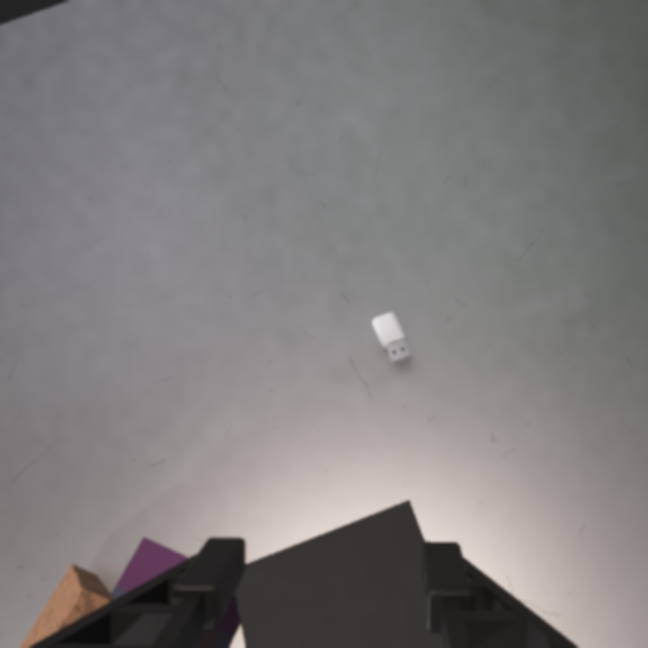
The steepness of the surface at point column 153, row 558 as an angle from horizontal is 0 deg.
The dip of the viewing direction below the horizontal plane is 55 deg.
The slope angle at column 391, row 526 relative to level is 0 deg.
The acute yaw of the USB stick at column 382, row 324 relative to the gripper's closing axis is 69 deg.
